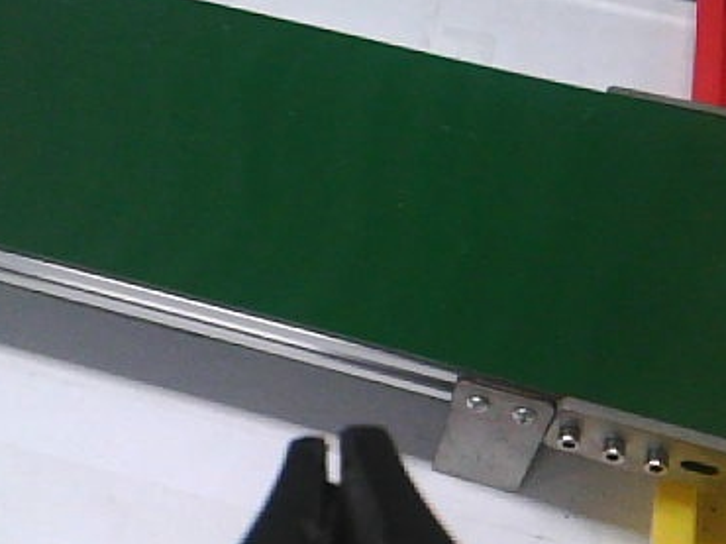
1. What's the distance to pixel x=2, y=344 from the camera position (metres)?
0.401 metres.
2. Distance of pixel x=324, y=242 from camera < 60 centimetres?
Yes.
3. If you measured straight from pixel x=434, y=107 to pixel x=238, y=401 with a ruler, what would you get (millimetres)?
145 millimetres.
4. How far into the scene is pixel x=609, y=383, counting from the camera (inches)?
12.7 inches.
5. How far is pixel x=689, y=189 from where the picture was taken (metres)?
0.376 metres.
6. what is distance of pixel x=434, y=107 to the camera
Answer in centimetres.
39.5 centimetres.
